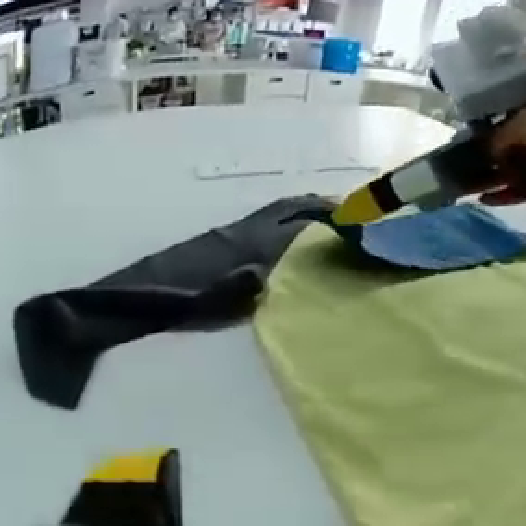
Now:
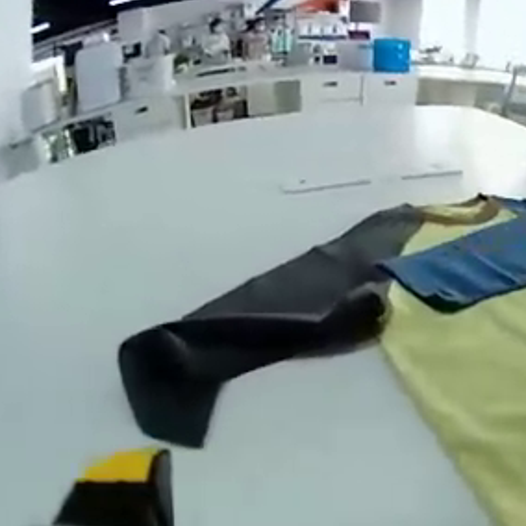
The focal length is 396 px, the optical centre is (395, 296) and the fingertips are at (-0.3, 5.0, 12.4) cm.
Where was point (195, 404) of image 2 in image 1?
[75, 369]
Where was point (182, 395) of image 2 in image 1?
[66, 360]
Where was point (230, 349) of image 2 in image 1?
[113, 319]
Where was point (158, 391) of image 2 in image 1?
[48, 356]
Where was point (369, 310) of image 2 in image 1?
[245, 288]
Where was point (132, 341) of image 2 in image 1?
[27, 306]
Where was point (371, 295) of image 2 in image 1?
[249, 274]
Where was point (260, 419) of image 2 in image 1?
[132, 387]
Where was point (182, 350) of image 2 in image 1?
[69, 318]
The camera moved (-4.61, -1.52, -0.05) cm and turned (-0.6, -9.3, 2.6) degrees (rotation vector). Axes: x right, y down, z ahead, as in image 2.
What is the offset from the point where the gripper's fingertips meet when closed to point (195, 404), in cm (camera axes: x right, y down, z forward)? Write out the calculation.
Match in image 1: (75, 369)
Lens distortion: too large to triangulate
Depth ≈ 23.2 cm
Right of the camera ≈ -13.3 cm
Down from the camera ≈ 7.2 cm
From the fingertips = (right, down, depth) - fingertips = (-13.3, 7.2, 23.2) - (-0.3, 5.0, 12.4) = (-13.0, 2.2, 10.8) cm
Between the fingers? no
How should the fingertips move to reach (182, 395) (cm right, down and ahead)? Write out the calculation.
Match in image 1: (66, 360)
Lens distortion: too large to triangulate
Depth ≈ 23.0 cm
Right of the camera ≈ -14.2 cm
Down from the camera ≈ 6.6 cm
From the fingertips = (right, down, depth) - fingertips = (-14.2, 6.6, 23.0) - (-0.3, 5.0, 12.4) = (-13.9, 1.6, 10.6) cm
Between the fingers? no
